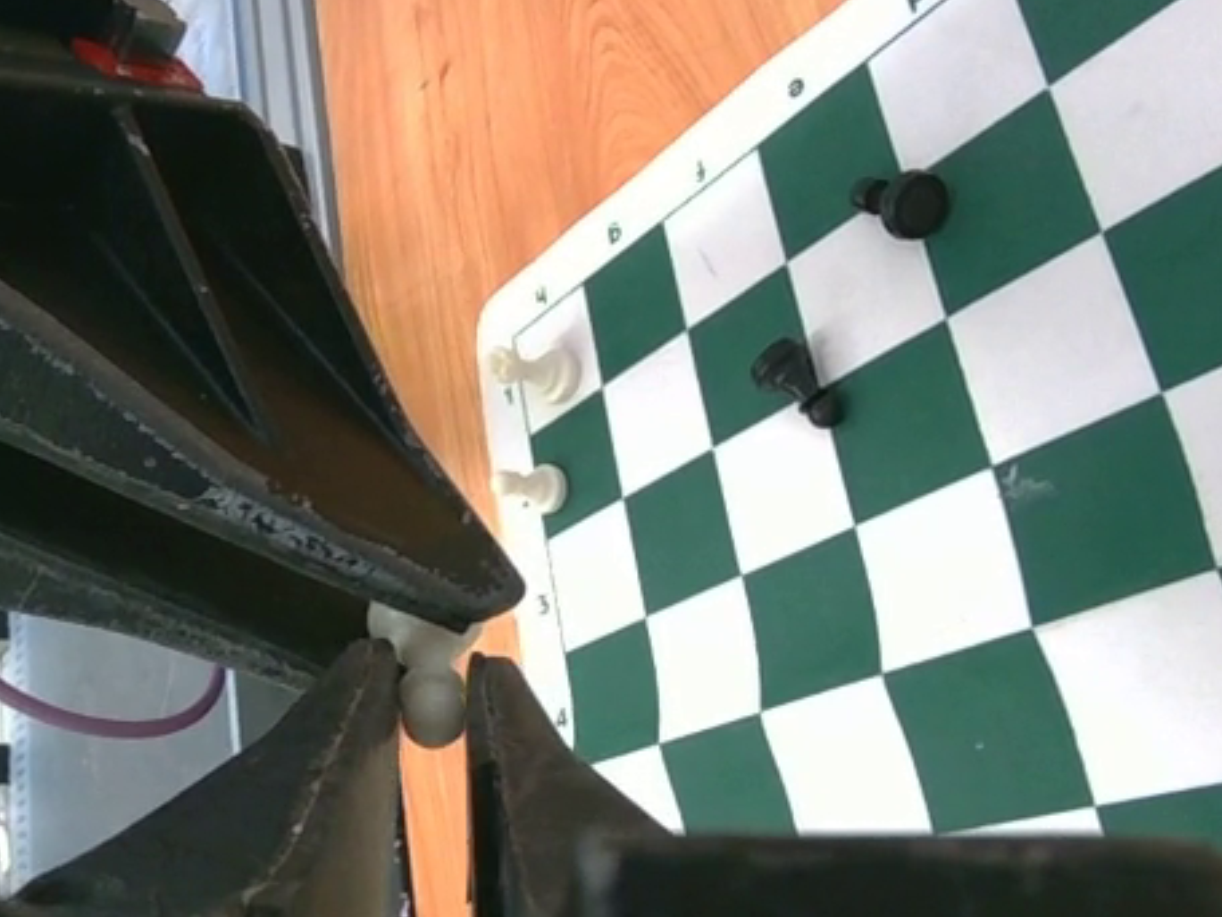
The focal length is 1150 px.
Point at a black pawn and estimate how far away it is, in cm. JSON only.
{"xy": [783, 368], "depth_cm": 28.5}
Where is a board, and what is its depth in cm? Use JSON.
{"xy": [1169, 577], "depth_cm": 21.9}
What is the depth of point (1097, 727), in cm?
22.7
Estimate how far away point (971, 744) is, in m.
0.248
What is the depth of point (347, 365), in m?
0.160
